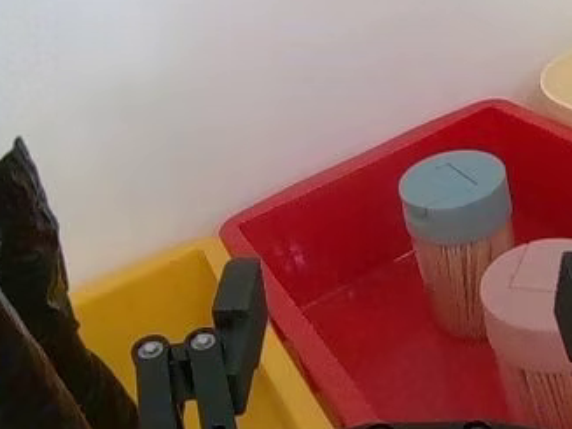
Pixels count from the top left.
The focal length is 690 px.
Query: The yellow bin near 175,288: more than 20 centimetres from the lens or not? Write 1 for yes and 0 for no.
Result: 1
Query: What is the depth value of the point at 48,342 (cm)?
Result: 23.2
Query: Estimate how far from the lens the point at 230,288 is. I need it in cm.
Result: 16.8
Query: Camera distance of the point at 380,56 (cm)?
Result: 38.6
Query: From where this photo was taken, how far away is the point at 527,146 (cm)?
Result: 37.3
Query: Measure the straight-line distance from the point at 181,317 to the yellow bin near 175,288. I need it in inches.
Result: 0.7
